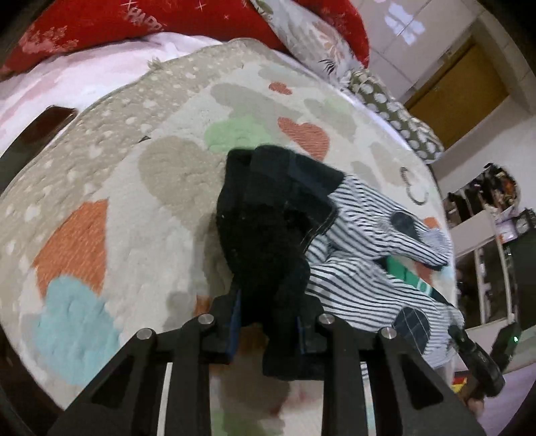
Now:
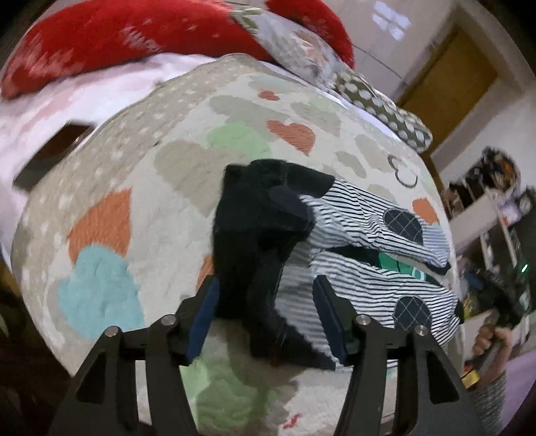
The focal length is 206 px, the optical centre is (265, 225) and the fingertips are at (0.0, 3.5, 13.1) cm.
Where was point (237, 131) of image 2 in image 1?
[242, 129]
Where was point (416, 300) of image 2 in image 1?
[417, 312]
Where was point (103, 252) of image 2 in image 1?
[75, 287]
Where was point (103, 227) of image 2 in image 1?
[74, 254]
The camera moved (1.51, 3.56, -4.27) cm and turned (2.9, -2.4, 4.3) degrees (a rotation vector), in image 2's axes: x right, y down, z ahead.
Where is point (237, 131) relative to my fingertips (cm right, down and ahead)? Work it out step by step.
In image 1: (242, 129)
Lens distortion: too large to triangulate
Depth by eye ≈ 28.9 cm
Right of the camera ≈ -4.3 cm
Down from the camera ≈ -14.3 cm
Offset = (right, down, depth) - fingertips = (-4.3, -14.3, 28.9) - (0.0, 3.5, 13.1) = (-4.3, -17.8, 15.8) cm
Between the fingers? no
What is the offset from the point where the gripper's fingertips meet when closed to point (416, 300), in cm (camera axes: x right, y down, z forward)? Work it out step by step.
In image 1: (417, 312)
Lens distortion: too large to triangulate
Depth by eye ≈ 23.9 cm
Right of the camera ≈ 23.3 cm
Down from the camera ≈ 11.5 cm
Offset = (right, down, depth) - fingertips = (23.3, 11.5, 23.9) - (0.0, 3.5, 13.1) = (23.3, 8.0, 10.8) cm
Between the fingers? no
